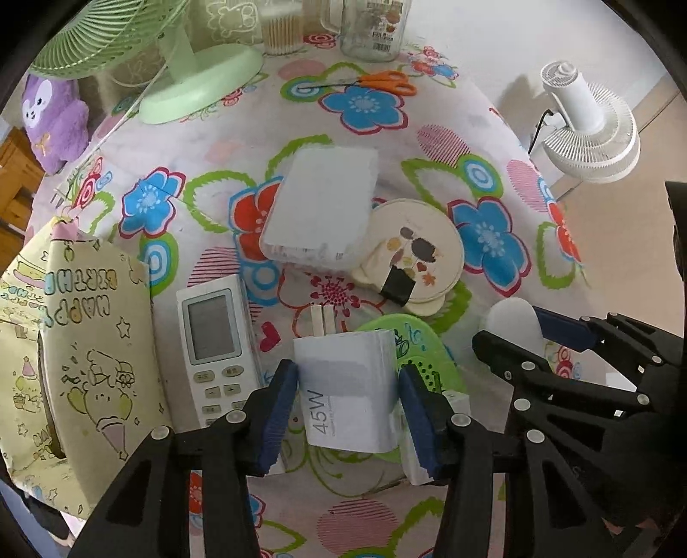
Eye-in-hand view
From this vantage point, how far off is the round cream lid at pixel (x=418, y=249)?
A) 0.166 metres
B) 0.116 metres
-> A) 0.166 metres
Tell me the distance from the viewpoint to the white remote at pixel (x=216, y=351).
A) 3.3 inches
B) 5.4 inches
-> B) 5.4 inches
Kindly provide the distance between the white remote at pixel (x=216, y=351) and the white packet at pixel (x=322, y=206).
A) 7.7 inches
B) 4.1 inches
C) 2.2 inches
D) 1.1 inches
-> B) 4.1 inches
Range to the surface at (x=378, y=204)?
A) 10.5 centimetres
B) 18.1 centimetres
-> B) 18.1 centimetres
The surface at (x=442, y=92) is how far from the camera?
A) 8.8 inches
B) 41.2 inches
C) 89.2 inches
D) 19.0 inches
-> A) 8.8 inches
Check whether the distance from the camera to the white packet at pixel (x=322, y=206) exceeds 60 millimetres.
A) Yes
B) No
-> A) Yes
